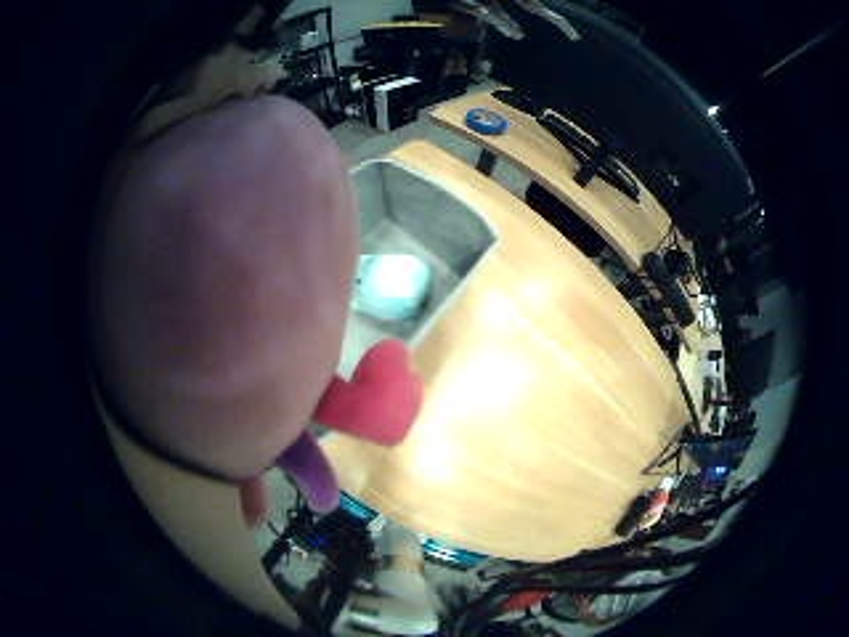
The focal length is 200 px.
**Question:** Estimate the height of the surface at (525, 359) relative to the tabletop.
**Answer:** 0.0 inches

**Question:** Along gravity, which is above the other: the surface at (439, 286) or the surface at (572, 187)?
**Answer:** The surface at (572, 187)

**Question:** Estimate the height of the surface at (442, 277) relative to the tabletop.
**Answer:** 0.6 inches

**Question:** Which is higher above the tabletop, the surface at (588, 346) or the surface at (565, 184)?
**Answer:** The surface at (565, 184)

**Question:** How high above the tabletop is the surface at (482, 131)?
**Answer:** 3.2 inches

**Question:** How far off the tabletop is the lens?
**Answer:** 14.2 inches

